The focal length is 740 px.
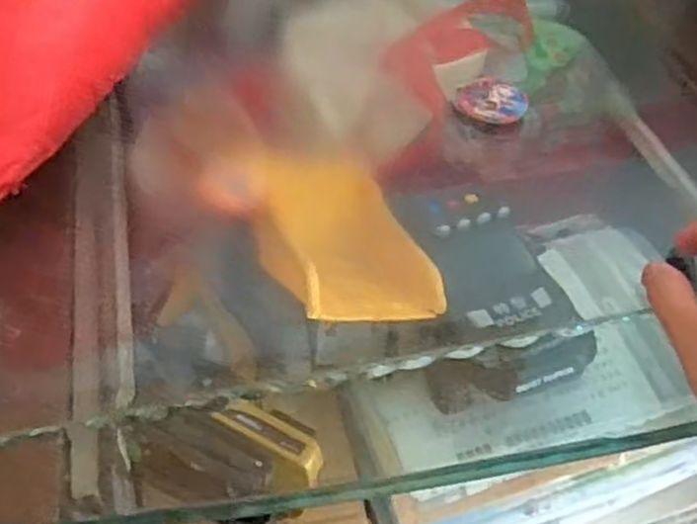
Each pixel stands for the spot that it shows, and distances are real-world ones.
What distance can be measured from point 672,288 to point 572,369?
99 mm

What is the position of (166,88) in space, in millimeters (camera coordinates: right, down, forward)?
(-170, -162, 689)

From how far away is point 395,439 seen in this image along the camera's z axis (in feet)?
1.630

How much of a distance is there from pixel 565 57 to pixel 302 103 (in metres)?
0.233

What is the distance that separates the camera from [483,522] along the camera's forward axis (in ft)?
1.622

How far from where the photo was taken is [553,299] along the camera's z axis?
467 millimetres

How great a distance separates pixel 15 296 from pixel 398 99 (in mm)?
309

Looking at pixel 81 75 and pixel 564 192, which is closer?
pixel 81 75

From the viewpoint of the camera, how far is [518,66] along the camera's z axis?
62.7 centimetres

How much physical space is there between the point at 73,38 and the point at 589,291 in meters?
0.399

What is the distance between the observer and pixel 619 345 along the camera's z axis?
51.6cm

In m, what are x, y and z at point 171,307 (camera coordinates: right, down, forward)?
(-0.127, 0.033, 0.528)

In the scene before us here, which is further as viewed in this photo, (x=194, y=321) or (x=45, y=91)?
(x=194, y=321)

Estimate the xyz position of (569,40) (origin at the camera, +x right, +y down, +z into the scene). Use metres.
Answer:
(0.192, -0.193, 0.642)

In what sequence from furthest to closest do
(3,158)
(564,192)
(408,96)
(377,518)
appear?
1. (564,192)
2. (408,96)
3. (377,518)
4. (3,158)

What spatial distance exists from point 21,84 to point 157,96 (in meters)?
0.284

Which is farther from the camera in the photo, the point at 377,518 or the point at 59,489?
the point at 377,518

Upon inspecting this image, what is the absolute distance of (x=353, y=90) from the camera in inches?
22.30

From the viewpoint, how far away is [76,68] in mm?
428

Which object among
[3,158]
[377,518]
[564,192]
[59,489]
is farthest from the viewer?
[564,192]

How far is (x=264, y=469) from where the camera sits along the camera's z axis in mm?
412

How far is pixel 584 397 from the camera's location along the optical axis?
500 millimetres

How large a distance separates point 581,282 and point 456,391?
6.39 inches
